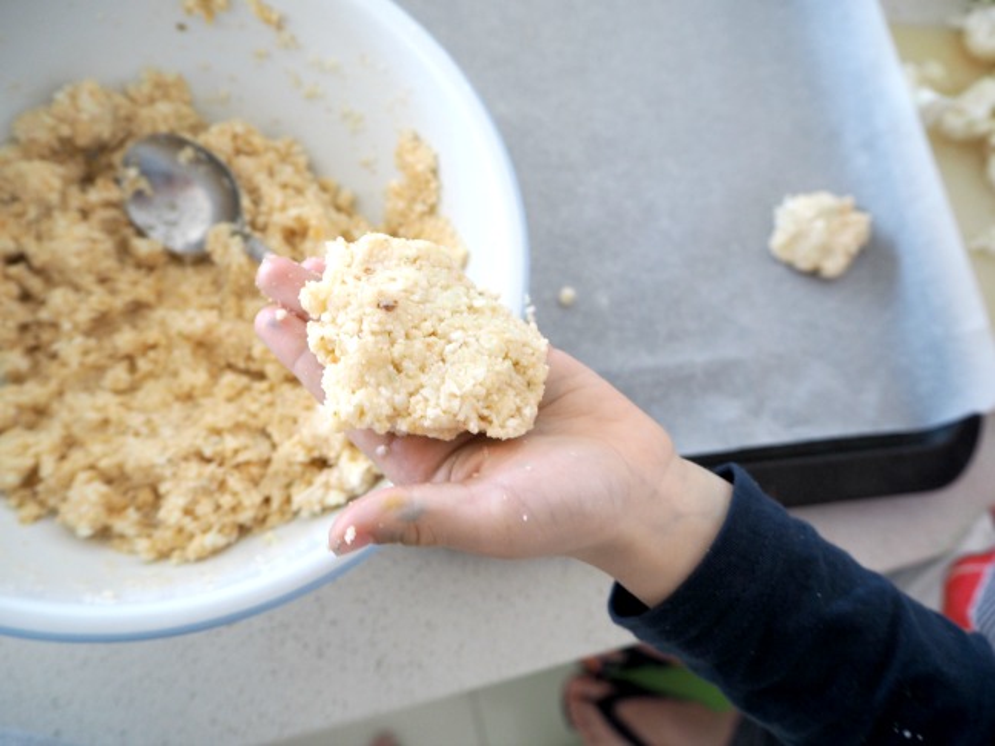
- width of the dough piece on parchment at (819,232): 3.8 cm
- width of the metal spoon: 3.9 cm
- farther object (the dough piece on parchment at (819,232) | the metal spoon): the dough piece on parchment
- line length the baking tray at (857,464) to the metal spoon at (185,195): 29.2 cm
